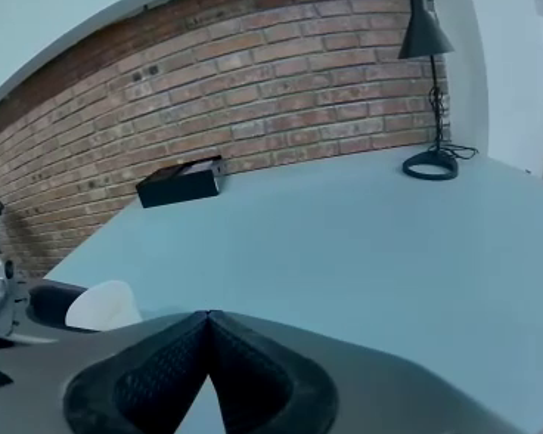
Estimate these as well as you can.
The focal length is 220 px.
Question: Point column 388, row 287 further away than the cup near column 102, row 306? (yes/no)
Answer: yes

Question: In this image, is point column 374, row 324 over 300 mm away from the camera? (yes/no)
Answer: no

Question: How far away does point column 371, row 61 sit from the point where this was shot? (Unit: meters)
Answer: about 0.665 m

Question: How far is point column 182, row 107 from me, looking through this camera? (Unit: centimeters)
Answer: about 68.4 cm

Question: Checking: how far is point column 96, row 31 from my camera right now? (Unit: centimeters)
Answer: about 50.6 cm

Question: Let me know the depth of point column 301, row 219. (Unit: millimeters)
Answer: about 444 mm

